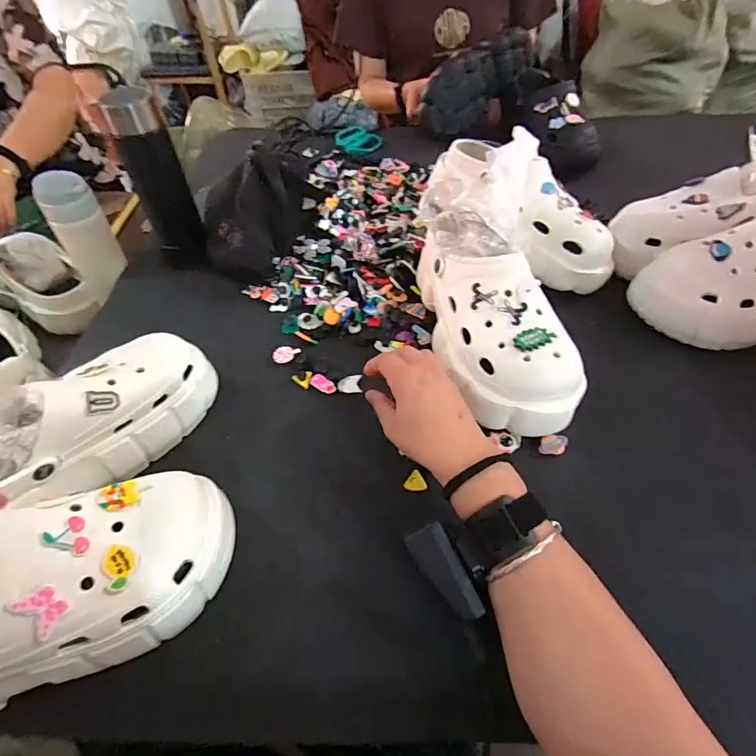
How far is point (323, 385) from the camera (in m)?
0.472
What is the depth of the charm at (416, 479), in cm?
40.0
